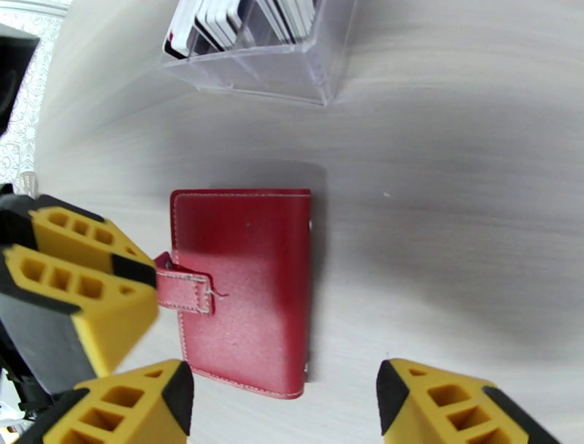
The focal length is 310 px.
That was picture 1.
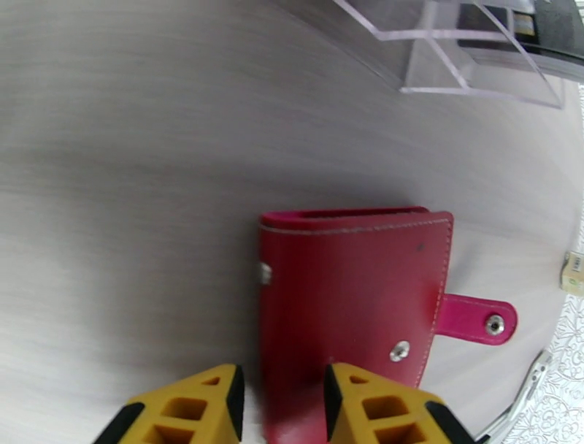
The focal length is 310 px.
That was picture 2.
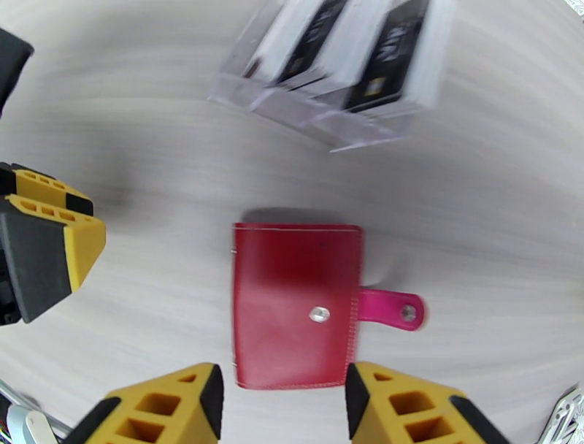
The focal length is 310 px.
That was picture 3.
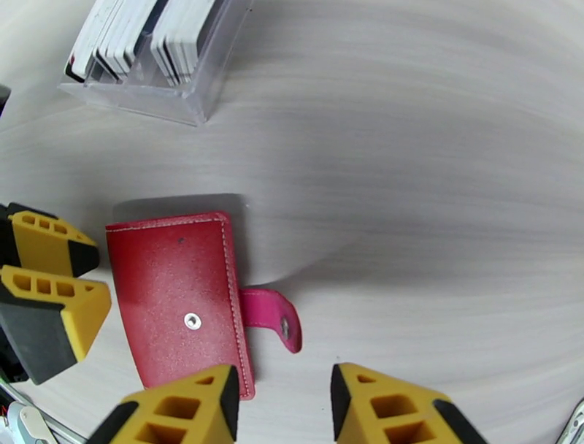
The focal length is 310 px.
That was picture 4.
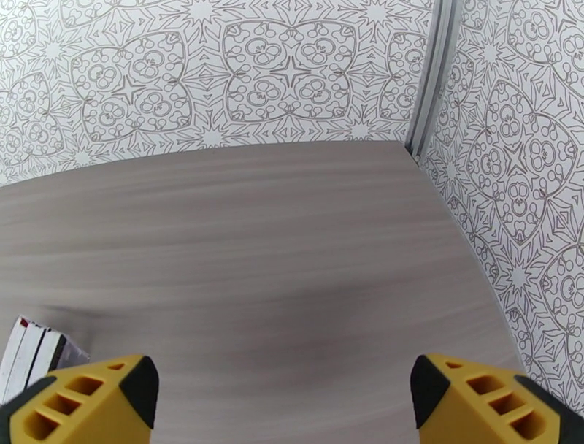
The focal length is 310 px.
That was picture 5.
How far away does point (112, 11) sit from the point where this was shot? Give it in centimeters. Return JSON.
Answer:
{"value_cm": 27.4}
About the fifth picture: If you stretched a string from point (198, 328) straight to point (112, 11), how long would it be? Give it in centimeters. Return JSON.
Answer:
{"value_cm": 41.4}
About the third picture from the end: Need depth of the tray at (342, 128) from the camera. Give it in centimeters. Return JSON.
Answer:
{"value_cm": 19.1}
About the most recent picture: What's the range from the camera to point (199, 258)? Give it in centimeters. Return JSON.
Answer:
{"value_cm": 31.1}
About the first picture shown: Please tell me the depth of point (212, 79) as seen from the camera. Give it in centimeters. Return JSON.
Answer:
{"value_cm": 14.8}
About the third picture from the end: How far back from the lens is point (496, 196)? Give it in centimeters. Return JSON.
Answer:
{"value_cm": 19.5}
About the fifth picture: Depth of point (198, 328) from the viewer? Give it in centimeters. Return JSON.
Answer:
{"value_cm": 25.7}
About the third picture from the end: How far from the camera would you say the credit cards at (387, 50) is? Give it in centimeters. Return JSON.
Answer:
{"value_cm": 12.4}
